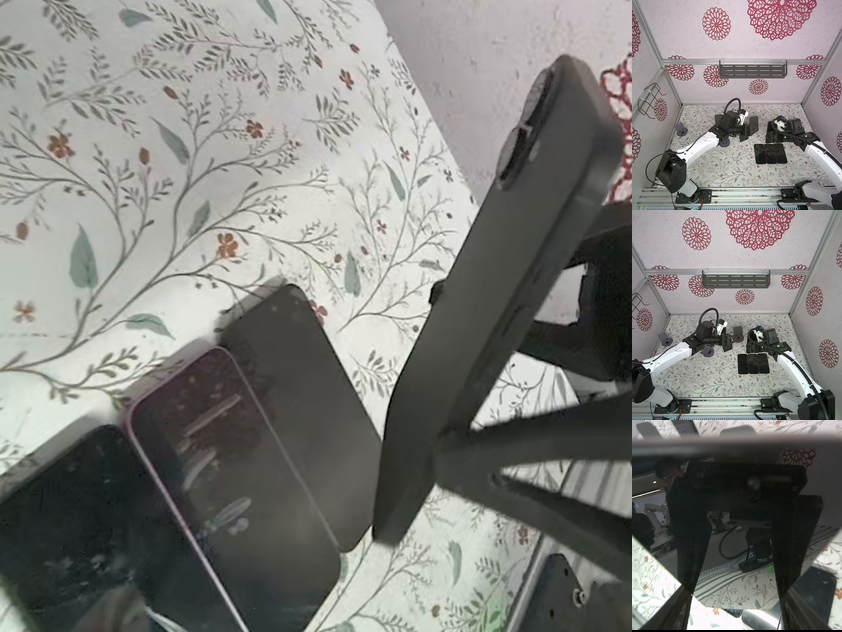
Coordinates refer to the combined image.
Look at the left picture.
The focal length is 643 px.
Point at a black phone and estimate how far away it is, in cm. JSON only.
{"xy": [551, 160], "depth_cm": 16.3}
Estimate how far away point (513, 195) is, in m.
0.186
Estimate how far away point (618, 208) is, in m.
0.239
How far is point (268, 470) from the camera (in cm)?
35.8
